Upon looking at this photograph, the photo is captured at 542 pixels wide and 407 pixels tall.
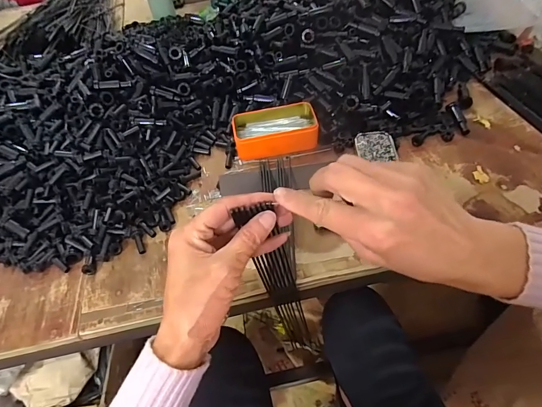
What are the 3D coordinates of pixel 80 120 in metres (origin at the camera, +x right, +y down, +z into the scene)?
(-0.318, -0.138, 0.575)

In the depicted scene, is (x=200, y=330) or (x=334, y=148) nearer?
(x=200, y=330)

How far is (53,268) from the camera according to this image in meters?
0.506

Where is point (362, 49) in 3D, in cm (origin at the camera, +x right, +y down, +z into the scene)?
(16.9, -28.7, 66.4)

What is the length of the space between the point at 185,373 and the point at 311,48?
612 millimetres

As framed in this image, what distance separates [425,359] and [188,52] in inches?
39.56

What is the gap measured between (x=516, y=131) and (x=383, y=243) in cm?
51.2

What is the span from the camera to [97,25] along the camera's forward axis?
905mm

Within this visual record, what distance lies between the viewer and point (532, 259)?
0.829 feet

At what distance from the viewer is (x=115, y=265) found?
0.506 meters

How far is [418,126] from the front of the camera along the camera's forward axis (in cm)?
61.9

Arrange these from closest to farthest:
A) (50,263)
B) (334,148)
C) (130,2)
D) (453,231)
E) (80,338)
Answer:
(453,231)
(80,338)
(50,263)
(334,148)
(130,2)

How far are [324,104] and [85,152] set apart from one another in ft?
1.347

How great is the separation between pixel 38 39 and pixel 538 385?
1.232m

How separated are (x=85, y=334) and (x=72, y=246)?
128 mm

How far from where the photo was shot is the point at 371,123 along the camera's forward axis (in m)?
0.600

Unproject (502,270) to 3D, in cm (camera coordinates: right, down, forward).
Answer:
(15.9, 4.6, 25.4)

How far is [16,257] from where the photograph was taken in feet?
1.661

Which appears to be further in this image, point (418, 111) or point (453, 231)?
point (418, 111)

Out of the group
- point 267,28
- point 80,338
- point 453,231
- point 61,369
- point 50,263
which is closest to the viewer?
point 453,231

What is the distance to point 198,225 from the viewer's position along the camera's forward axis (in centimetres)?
28.0

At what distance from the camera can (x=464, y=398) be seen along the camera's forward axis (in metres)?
0.747

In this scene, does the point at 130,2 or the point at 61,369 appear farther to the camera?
the point at 130,2
